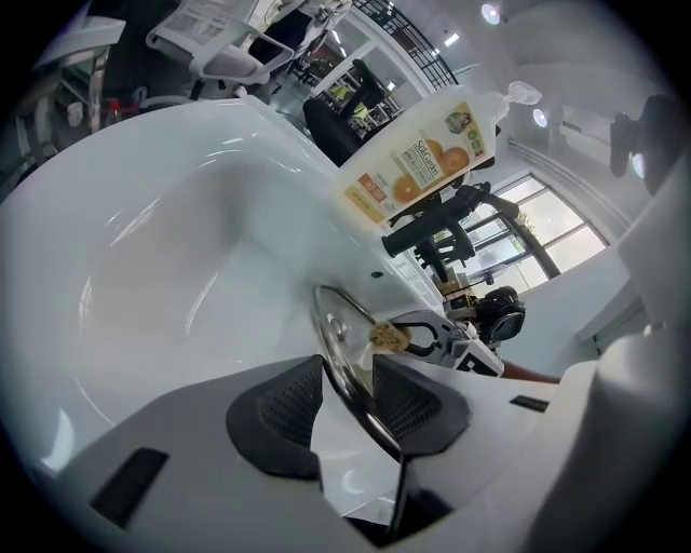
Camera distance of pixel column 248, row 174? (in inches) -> It's about 6 in away.
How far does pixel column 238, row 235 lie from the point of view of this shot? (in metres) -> Depth: 0.19 m.
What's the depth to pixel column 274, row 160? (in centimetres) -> That's 16 cm.
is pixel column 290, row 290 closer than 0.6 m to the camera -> Yes
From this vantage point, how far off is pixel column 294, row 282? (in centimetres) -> 25 cm or so.
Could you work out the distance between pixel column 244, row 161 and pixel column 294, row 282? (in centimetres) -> ~17 cm
